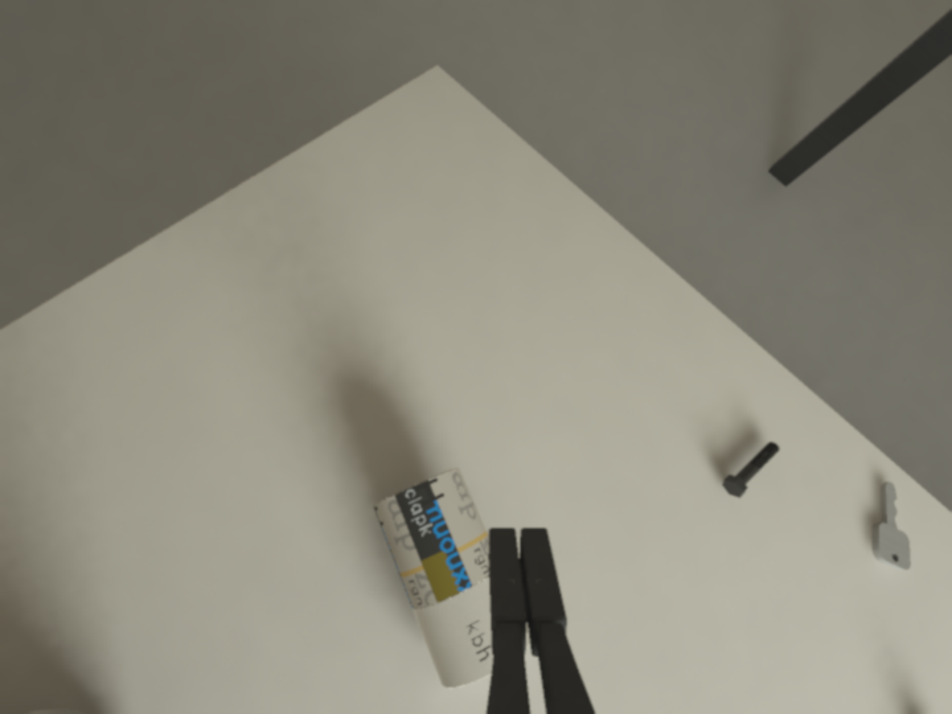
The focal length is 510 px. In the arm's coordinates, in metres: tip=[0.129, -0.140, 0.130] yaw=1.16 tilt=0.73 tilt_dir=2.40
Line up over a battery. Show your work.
Battery: at (443, 573)
Going straight down, the gripper lands at: (463, 548)
Offset right in the picture ≈ -0.007 m
Offset up in the picture ≈ -0.007 m
Picture right, in the arm's axes = (cos(yaw), sin(yaw)) = (cos(1.16), sin(1.16)) = (0.399, 0.917)
Picture up, in the arm's axes = (-sin(yaw), cos(yaw)) = (-0.917, 0.399)
Move = offset right × picture right + offset up × picture up = -0.007 × (0.399, 0.917) + (-0.007) × (-0.917, 0.399) = (0.004, -0.009) m
Target = tip + move = (0.129, -0.140) + (0.004, -0.009) = (0.133, -0.149) m
Distance to move = √(0.004² + (-0.009)²) = 0.010 m
Lined up before the move (within 0.02 m)? 0.010 < 0.02, so yes
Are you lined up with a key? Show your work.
Key: at (889, 534)
Going straight down, the gripper lands at: (463, 548)
Offset right in the picture ≈ 0.226 m
Offset up in the picture ≈ 0.007 m
Picture right, in the arm's axes = (cos(yaw), sin(yaw)) = (cos(1.16), sin(1.16)) = (0.399, 0.917)
Picture up, in the arm's axes = (-sin(yaw), cos(yaw)) = (-0.917, 0.399)
Move = offset right × picture right + offset up × picture up = 0.226 × (0.399, 0.917) + 0.007 × (-0.917, 0.399) = (0.084, 0.210) m
Target = tip + move = (0.129, -0.140) + (0.084, 0.210) = (0.213, 0.070) m
Distance to move = √(0.084² + 0.210²) = 0.226 m
Lined up (within 0.02 m)? 0.226 ≥ 0.02, so no
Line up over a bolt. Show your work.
Bolt: at (750, 471)
Going straight down, the gripper lands at: (463, 548)
Offset right in the picture ≈ 0.146 m
Offset up in the picture ≈ 0.034 m
Picture right, in the arm's axes = (cos(yaw), sin(yaw)) = (cos(1.16), sin(1.16)) = (0.399, 0.917)
Picture up, in the arm's axes = (-sin(yaw), cos(yaw)) = (-0.917, 0.399)
Move = offset right × picture right + offset up × picture up = 0.146 × (0.399, 0.917) + 0.034 × (-0.917, 0.399) = (0.027, 0.147) m
Target = tip + move = (0.129, -0.140) + (0.027, 0.147) = (0.156, 0.007) m
Distance to move = √(0.027² + 0.147²) = 0.149 m
Lined up before the move (within 0.02 m)? 0.149 ≥ 0.02, so no
